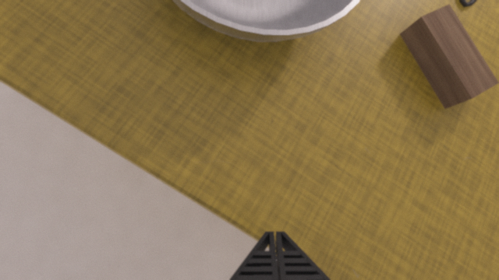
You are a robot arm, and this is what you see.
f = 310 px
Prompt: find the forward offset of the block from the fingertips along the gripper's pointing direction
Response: approximately 12.2 cm

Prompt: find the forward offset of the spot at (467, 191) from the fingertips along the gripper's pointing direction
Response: approximately 7.5 cm

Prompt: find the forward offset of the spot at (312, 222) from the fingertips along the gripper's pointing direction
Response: approximately 4.4 cm

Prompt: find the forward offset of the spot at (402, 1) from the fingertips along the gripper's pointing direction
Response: approximately 17.8 cm

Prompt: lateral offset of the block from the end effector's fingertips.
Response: 12.5 cm right

